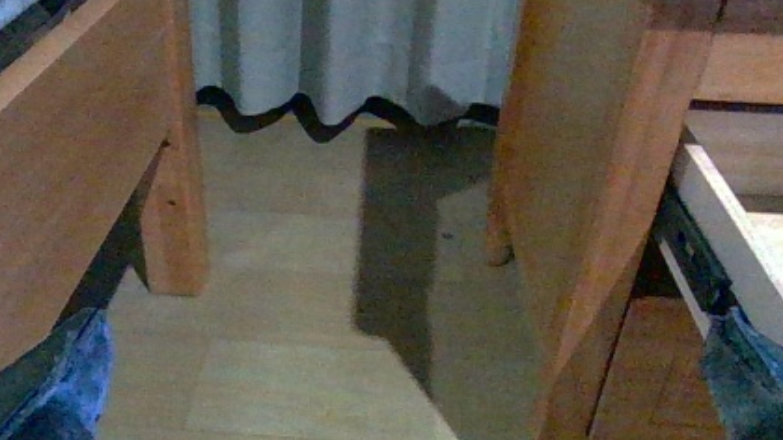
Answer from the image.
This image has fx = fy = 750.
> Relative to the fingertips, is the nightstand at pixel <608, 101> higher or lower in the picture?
The nightstand at pixel <608, 101> is higher in the picture.
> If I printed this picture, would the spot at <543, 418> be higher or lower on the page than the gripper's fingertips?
In the picture, the spot at <543, 418> appears lower than the gripper's fingertips.
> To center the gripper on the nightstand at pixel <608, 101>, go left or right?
Confirmed: right.
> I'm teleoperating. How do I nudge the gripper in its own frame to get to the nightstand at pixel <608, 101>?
Move 15.6 centimetres right, 11.1 centimetres down and 33.6 centimetres forward.
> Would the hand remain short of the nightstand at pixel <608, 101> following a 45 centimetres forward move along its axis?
no
